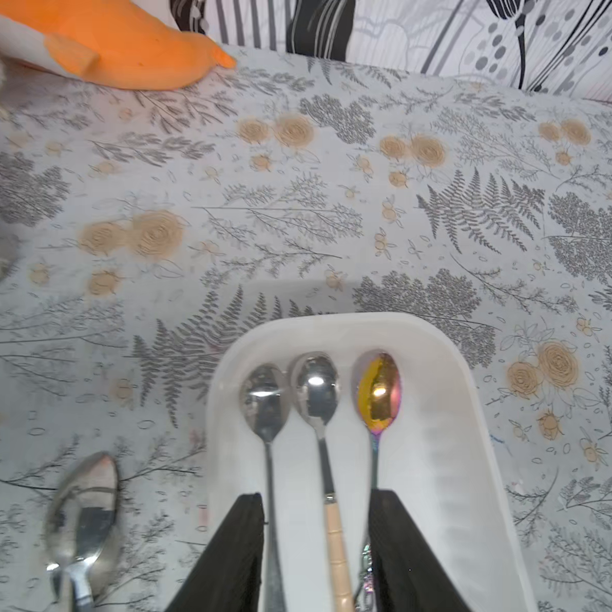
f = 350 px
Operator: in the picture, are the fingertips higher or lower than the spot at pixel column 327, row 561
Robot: Higher.
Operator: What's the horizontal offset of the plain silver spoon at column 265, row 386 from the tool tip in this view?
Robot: 3.1 cm to the left.
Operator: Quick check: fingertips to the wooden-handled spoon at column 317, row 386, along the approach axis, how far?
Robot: 13.1 cm.
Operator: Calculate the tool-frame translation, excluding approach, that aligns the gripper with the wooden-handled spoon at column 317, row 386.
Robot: 0.4 cm to the right and 6.6 cm down.
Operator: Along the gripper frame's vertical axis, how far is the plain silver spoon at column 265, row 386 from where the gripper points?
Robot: 6.1 cm down.
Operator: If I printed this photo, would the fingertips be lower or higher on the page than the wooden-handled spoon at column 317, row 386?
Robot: Lower.
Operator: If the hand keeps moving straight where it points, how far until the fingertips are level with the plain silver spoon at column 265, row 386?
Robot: 12.5 cm.
